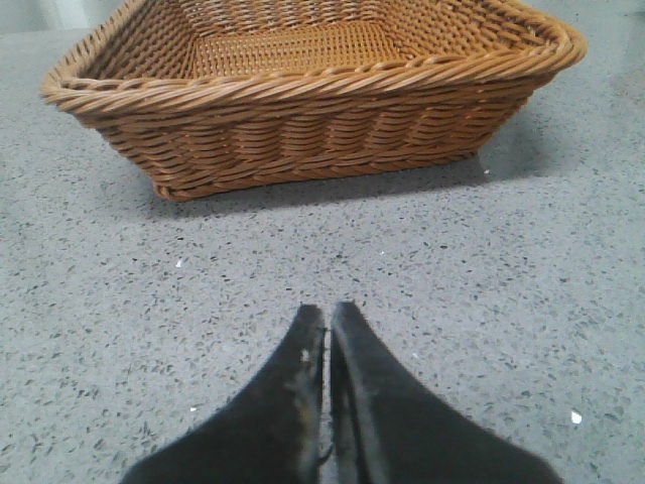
Q: how much left or right till im lined up with the brown wicker basket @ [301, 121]
[cm] Return JSON. Positive means right.
A: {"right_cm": -0.7}
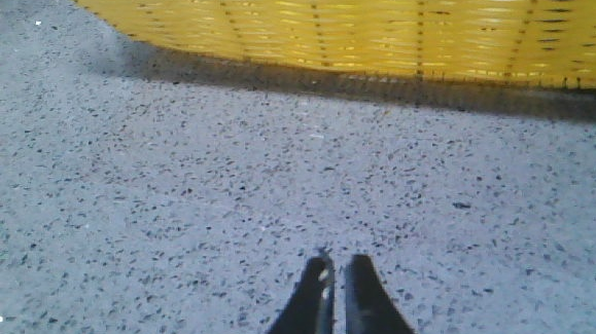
Q: how much left or right till im lined up with the yellow basket @ [339, 15]
[cm] Return JSON. Use signs: + is right.
A: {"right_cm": 0.4}
